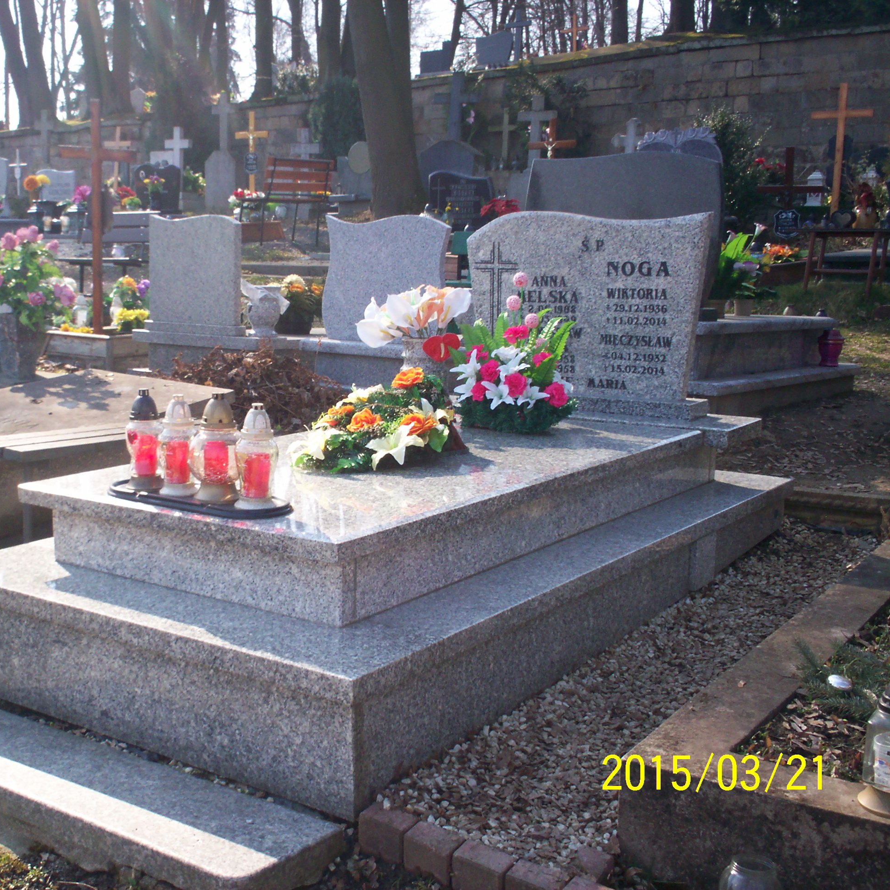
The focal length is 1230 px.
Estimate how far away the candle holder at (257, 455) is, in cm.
266.7
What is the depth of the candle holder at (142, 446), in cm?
304.9
